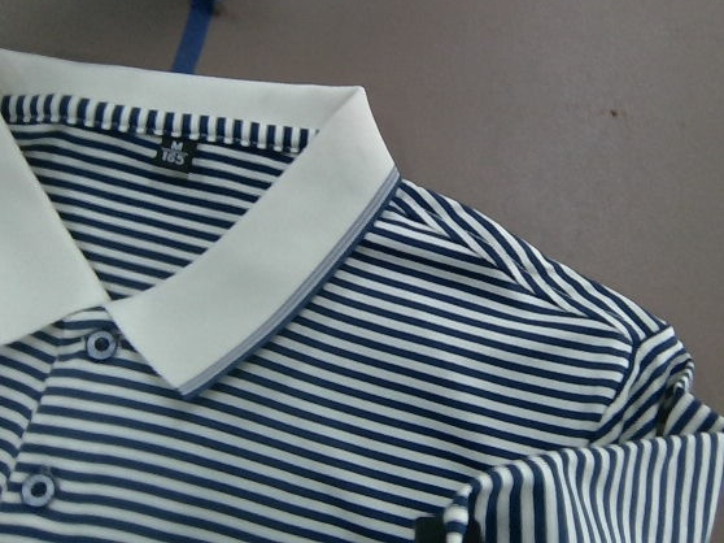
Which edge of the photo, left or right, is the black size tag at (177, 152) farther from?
right
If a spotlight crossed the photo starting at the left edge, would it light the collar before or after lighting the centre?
before
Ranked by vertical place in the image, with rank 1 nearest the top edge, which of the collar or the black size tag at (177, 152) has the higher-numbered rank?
the collar
